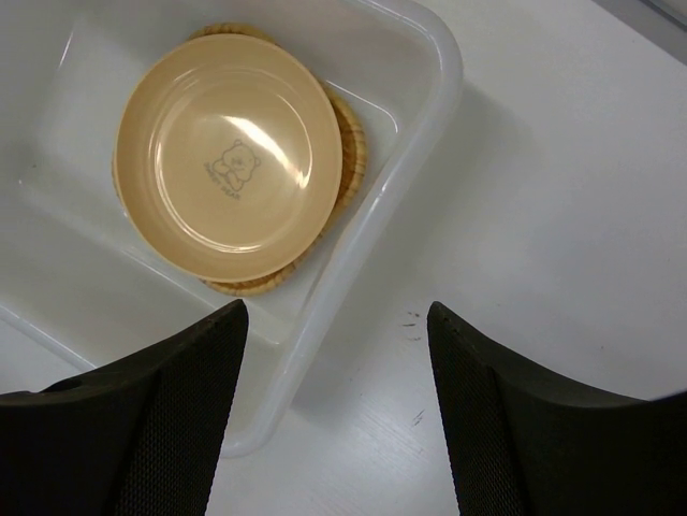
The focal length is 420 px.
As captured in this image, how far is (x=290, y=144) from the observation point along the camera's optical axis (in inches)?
13.32

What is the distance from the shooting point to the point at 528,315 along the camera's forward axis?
36.2 centimetres

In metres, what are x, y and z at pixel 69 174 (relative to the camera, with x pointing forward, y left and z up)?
(0.411, 0.280, 0.079)

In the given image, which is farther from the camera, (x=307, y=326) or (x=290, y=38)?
(x=290, y=38)

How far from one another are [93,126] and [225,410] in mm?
387

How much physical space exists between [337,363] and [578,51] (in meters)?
0.333

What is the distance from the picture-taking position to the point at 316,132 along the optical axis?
1.071 feet

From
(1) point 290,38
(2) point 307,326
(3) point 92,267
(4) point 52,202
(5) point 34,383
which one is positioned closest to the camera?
(2) point 307,326

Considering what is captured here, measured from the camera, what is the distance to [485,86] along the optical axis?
346mm

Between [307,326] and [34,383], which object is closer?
[307,326]

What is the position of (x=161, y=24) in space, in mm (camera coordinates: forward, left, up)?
(378, 174, 209)

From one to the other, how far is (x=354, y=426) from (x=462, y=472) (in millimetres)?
318

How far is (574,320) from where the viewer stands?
0.357 meters

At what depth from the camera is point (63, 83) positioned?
0.400 m

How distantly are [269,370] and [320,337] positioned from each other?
10.4cm

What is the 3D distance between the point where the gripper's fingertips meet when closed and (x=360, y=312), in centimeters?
23.8

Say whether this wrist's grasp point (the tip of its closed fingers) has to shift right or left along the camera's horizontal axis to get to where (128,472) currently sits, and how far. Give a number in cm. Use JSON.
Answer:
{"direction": "left", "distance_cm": 3.2}

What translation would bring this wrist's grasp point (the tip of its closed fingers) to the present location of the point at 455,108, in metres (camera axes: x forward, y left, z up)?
(0.081, -0.062, 0.100)

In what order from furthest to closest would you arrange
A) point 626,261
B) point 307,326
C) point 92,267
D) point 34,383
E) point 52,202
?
point 34,383, point 52,202, point 92,267, point 626,261, point 307,326

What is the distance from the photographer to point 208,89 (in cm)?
34.7

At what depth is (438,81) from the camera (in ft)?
0.749

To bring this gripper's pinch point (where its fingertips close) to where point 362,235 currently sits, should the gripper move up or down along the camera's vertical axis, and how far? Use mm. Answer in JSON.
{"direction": "up", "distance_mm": 30}

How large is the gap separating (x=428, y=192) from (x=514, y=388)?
0.990ft

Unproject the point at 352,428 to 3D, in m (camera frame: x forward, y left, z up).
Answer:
(0.399, 0.000, -0.165)

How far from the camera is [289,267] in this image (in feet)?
1.144

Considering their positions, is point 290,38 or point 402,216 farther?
point 402,216

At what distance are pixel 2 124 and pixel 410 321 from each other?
17.45 inches
